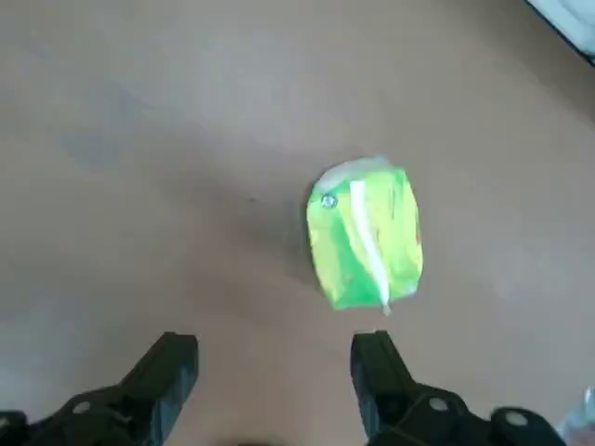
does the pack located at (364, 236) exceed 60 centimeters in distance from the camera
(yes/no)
No
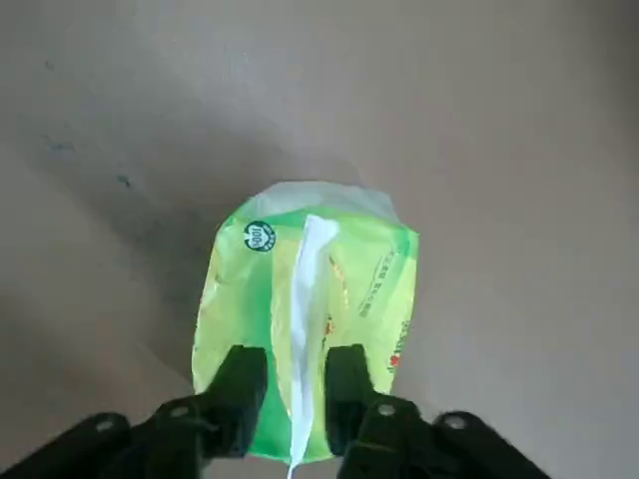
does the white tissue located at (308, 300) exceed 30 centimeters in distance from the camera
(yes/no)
No
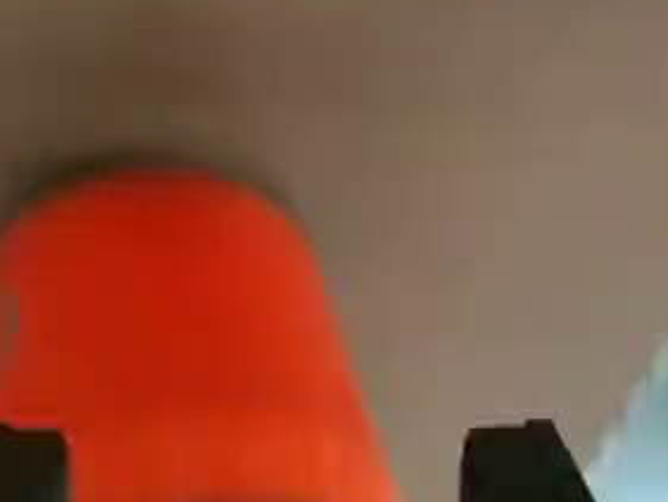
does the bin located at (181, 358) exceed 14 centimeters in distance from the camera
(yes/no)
Yes
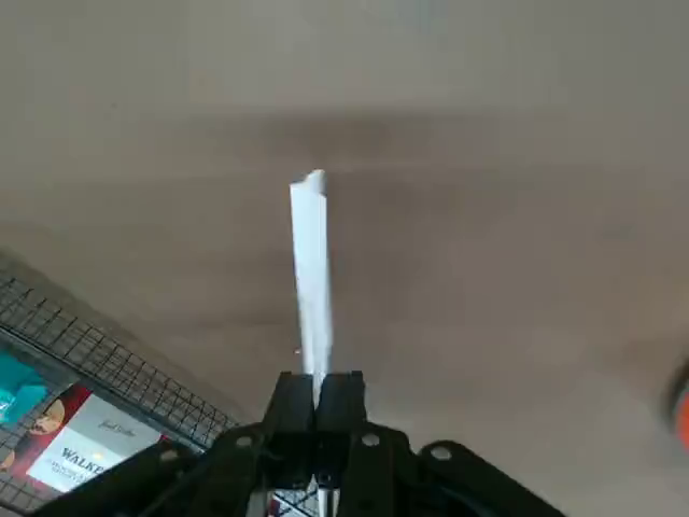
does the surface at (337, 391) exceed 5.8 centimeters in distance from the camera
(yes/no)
Yes
